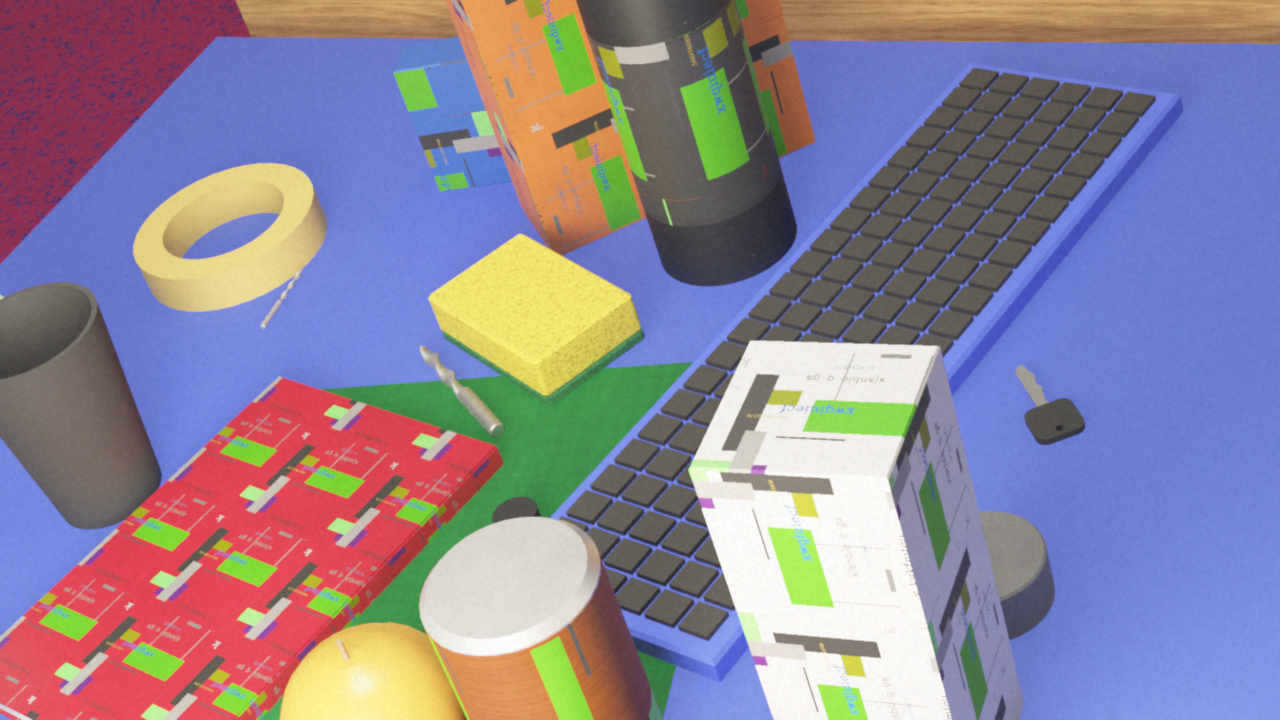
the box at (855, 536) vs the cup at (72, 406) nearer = the box
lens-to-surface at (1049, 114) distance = 116.4 centimetres
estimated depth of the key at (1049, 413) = 100.4 centimetres
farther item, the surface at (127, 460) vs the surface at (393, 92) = the surface at (393, 92)
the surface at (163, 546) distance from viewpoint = 108.9 centimetres
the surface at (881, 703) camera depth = 80.2 centimetres
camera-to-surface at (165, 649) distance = 102.8 centimetres
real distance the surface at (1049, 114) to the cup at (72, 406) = 52.7 centimetres
